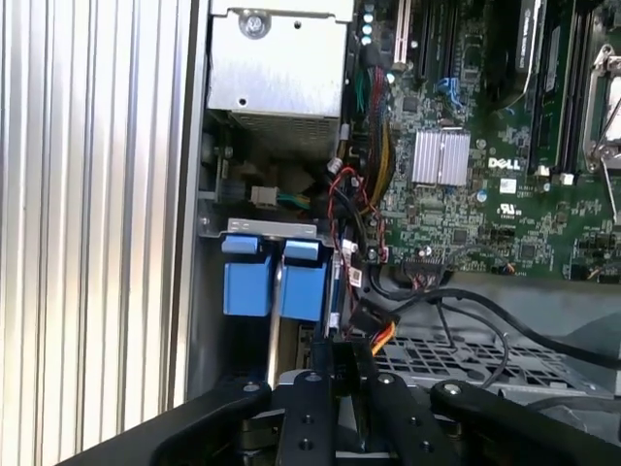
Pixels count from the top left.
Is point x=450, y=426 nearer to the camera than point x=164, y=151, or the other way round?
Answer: Pretty sure it's point x=450, y=426.
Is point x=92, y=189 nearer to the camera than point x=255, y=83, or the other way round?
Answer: Pretty sure it's point x=255, y=83.
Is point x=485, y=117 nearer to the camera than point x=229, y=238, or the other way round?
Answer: Pretty sure it's point x=229, y=238.
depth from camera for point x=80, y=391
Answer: 0.356m, roughly.
